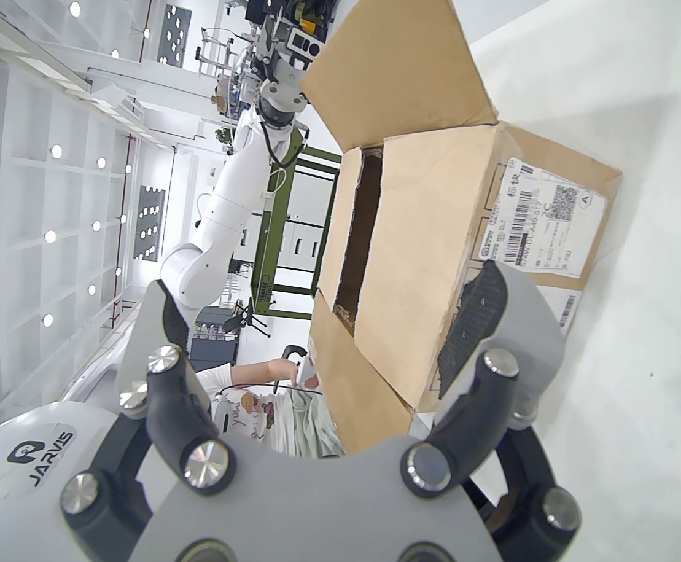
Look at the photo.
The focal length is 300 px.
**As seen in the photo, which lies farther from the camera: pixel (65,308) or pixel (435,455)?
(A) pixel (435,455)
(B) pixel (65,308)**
B

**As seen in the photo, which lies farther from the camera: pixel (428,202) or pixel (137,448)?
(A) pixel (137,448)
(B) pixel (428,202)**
B

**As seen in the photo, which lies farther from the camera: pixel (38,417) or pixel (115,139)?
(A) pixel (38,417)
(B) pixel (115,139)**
B

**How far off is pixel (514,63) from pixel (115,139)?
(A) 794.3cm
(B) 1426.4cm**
A

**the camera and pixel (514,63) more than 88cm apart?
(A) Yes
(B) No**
B

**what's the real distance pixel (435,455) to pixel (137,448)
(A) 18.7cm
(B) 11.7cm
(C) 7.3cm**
C

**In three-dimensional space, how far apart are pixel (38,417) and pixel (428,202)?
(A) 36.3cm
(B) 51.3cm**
B

